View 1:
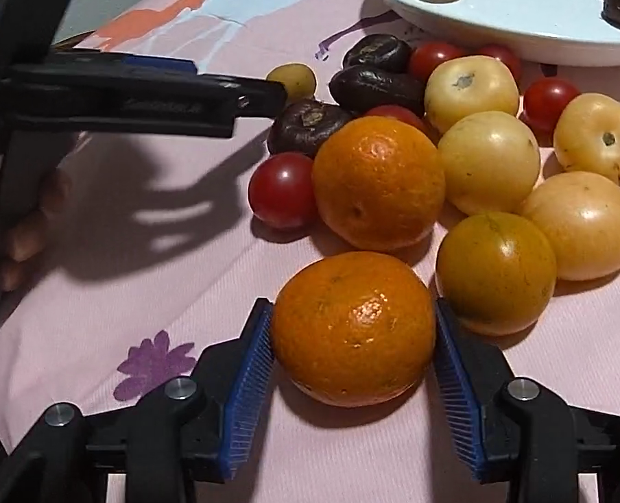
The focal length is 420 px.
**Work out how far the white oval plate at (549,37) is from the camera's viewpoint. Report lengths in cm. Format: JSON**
{"answer_cm": 16.2}

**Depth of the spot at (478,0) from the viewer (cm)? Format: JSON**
{"answer_cm": 25.5}

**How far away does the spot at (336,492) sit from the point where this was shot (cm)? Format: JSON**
{"answer_cm": 10.8}

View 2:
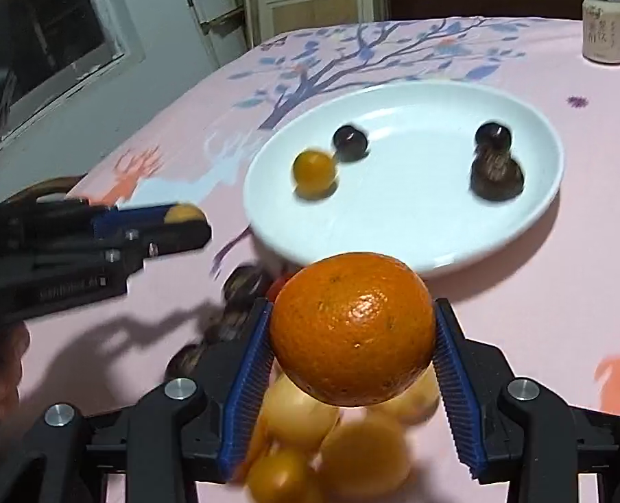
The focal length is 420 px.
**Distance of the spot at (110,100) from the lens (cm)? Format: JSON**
{"answer_cm": 133.6}

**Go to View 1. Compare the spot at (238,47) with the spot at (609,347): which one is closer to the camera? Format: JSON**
{"answer": "spot at (609,347)"}

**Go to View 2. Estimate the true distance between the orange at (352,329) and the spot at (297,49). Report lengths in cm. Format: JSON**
{"answer_cm": 69.8}

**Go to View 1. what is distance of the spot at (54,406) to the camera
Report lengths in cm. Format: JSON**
{"answer_cm": 7.4}

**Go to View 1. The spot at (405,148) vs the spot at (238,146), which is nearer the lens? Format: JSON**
{"answer": "spot at (405,148)"}

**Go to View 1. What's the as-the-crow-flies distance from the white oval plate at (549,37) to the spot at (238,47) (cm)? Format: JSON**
{"answer_cm": 21.7}

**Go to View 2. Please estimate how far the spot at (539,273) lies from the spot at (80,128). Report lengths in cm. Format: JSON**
{"answer_cm": 146.8}

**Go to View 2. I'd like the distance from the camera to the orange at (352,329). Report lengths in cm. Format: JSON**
{"answer_cm": 10.2}

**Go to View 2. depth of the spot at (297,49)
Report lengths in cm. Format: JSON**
{"answer_cm": 68.9}

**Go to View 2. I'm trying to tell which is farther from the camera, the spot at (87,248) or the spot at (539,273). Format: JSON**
{"answer": "spot at (539,273)"}

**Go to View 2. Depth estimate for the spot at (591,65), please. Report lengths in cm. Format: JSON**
{"answer_cm": 41.3}

